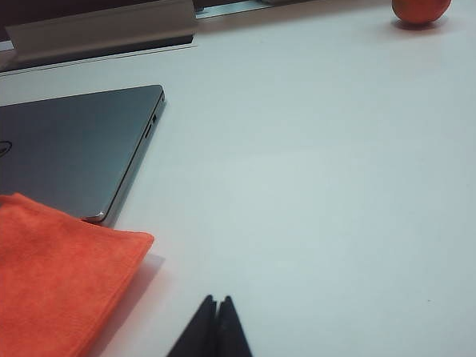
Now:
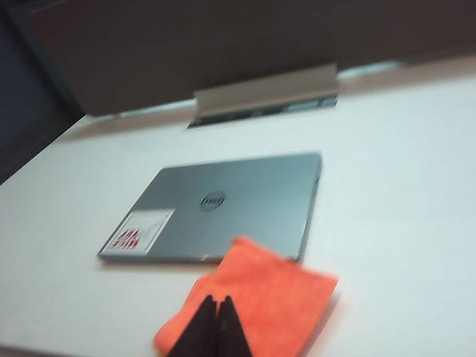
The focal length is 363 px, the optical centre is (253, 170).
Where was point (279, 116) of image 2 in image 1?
[120, 55]
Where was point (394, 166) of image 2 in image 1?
[252, 99]
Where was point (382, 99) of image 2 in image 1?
[243, 36]
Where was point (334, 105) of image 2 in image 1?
[189, 42]
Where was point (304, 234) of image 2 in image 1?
[121, 184]
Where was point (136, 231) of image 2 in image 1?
out of view
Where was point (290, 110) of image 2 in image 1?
[135, 50]
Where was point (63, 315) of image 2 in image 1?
out of view
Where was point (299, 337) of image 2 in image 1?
[75, 340]
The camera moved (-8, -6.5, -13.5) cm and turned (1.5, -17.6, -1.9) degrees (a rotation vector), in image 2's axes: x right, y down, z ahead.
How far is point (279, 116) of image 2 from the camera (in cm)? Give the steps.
Match in image 1: (120, 55)
Lens distortion: small
With the camera's turn undone = (120, 55) rotated by (-1.5, 17.6, 1.9) degrees = (241, 70)
Shift in y = 70 - 116 = -46 px
Pixels from centre = 70 - 170 = -100 px
Depth = (focal length · move down - pixels from centre · move ahead) / shift = (363 · (-6.5) - (-100) · (-13.5)) / (-46) = (-2359.5 - 1350) / (-46) = -3709.5 / (-46) = 80.6 cm
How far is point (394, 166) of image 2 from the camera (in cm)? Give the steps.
Match in image 1: (252, 99)
Lens distortion: small
With the camera's turn undone = (252, 99) rotated by (-1.5, 17.6, 1.9) degrees = (369, 108)
Shift in y = 108 - 166 = -58 px
Pixels from centre = 108 - 170 = -62 px
Depth = (focal length · move down - pixels from centre · move ahead) / shift = (363 · (-6.5) - (-62) · (-13.5)) / (-58) = (-2359.5 - 837) / (-58) = -3196.5 / (-58) = 55.1 cm
